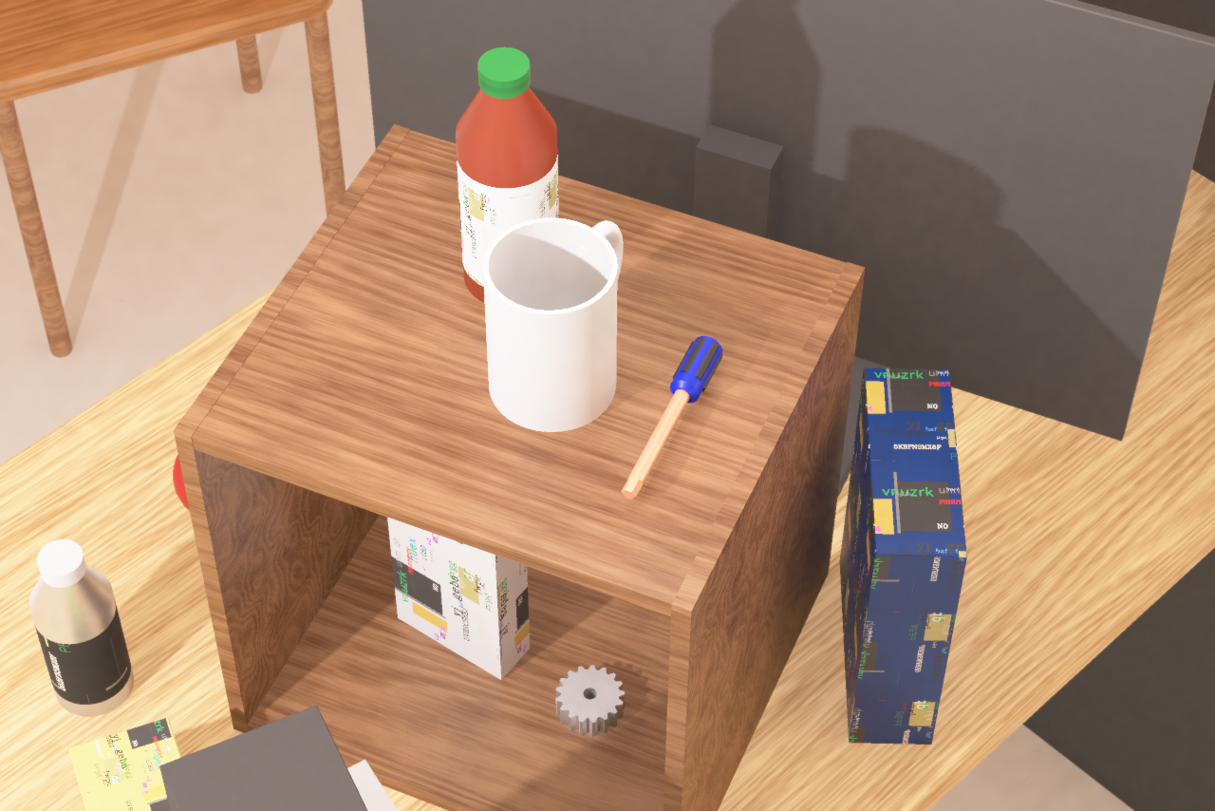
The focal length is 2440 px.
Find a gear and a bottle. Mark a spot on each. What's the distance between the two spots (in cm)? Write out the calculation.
Gear: pixel (589, 700), depth ≈ 167.3 cm
Bottle: pixel (80, 631), depth ≈ 162.4 cm
Offset across the image ≈ 34.3 cm
Depth offset = 167.3 - 162.4 = 4.9 cm
Distance = √(offset across the image² + depth offset²) = √(34.3² + 4.9²) = 34.6 cm
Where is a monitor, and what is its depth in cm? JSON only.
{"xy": [873, 157], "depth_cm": 164.6}
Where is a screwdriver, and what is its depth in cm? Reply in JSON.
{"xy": [682, 392], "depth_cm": 145.2}
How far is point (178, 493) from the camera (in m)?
1.779
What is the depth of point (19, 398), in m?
3.057
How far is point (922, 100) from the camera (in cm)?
159.2
